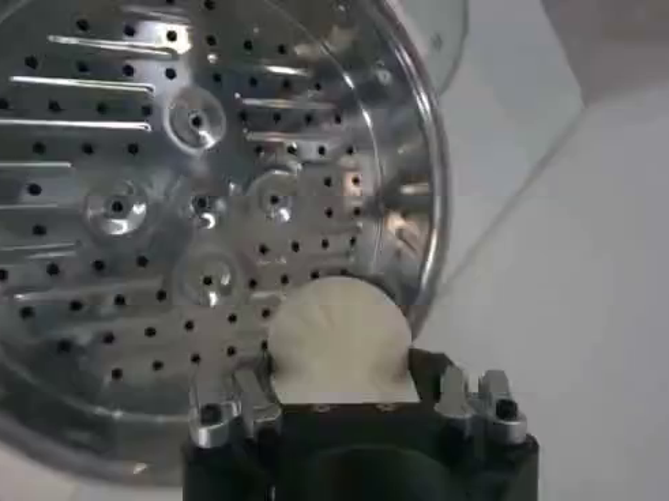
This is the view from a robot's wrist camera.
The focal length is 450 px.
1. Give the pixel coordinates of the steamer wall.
(424, 232)
